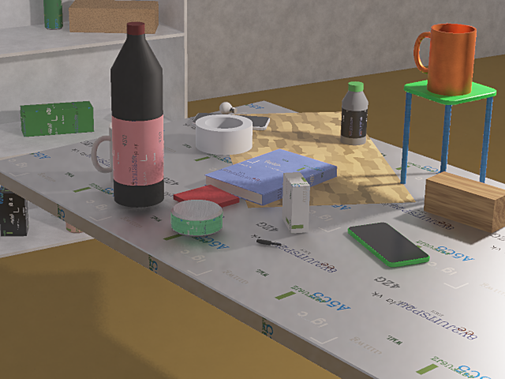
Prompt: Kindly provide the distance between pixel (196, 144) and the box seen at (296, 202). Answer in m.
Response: 0.47

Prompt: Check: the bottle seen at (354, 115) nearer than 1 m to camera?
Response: No.

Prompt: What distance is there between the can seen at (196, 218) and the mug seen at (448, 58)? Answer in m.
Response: 0.52

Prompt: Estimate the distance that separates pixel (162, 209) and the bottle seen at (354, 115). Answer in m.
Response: 0.51

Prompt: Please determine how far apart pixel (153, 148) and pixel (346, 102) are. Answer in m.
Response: 0.50

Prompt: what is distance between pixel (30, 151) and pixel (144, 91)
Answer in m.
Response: 1.35

